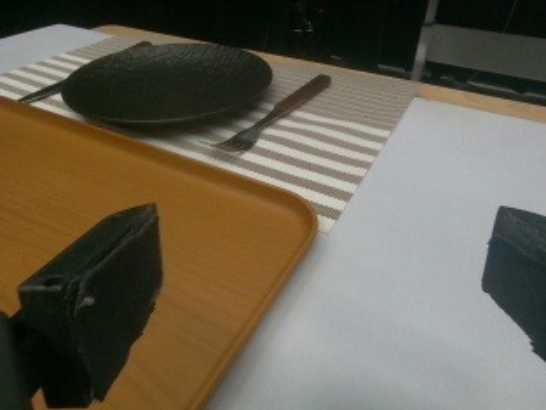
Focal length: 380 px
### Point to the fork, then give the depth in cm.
(278, 112), 36.6 centimetres

